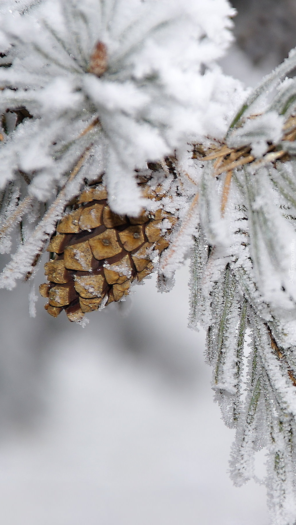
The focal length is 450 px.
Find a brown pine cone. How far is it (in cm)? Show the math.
Position in the image: (101, 253)
Edges: (46, 306), (159, 197)
Apparent size = √((159 - 46)² + (306 - 197)²) = 157 px
Real size ≈ 4.9 cm
Depth = focal length × real size / apparent size = 450 × 4.9 / 157 = 14.0 cm
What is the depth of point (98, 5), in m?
0.114
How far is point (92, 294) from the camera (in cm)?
13.9
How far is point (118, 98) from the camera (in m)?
0.108
